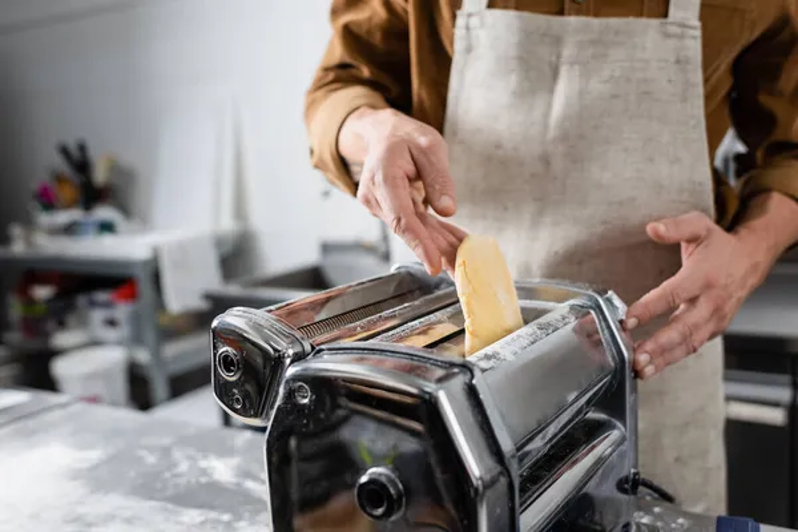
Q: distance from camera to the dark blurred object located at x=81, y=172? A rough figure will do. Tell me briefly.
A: Somewhere near 3.3 metres.
